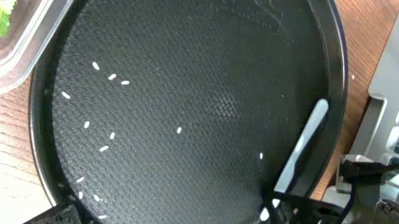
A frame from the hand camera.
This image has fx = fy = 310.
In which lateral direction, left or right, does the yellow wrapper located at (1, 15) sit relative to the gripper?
left
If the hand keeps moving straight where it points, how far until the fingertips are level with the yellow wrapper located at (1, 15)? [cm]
11.9 centimetres
